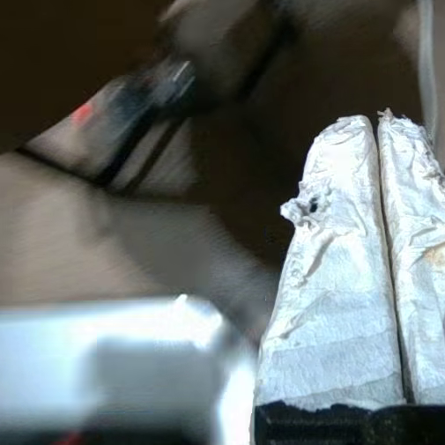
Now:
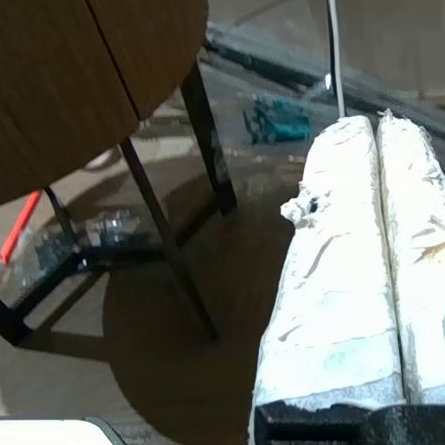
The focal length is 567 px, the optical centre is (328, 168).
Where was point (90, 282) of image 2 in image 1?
[172, 131]
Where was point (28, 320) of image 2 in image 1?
[123, 173]
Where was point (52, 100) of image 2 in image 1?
[54, 12]
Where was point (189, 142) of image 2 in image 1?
out of view
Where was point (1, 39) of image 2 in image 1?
out of view
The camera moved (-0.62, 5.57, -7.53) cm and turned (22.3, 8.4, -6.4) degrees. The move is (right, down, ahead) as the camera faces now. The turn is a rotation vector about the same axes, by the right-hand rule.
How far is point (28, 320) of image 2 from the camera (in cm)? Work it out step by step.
Same point in image 1: (123, 173)
Lens distortion: too large to triangulate
Depth by eye ≈ 79.6 cm
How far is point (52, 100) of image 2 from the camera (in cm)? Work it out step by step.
Same point in image 1: (54, 12)
Lens distortion: small
Without the rotation = (54, 12) rotated by (-22.3, -8.4, 6.4) degrees = (-35, 198)
Disparity in y = 198 - 100 = 98 px
Pixels from centre = 198 - 168 = 30 px
Depth = (focal length × move down - pixels from centre × move ahead) / disparity = (567 × 5.57 - 30 × (-7.53)) / 98 = (3158.19 - (-225.9)) / 98 = 3384.09 / 98 = 34.5 cm
